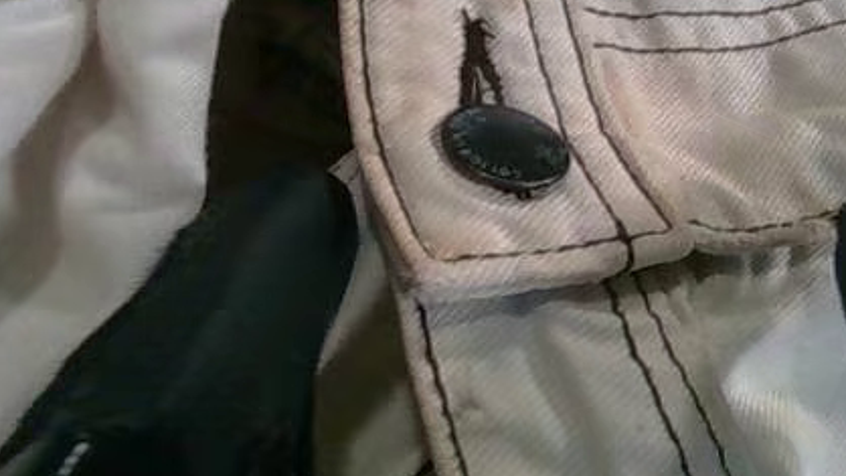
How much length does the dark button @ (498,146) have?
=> 0.016 m.
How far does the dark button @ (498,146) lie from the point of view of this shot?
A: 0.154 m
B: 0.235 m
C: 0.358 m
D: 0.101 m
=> D
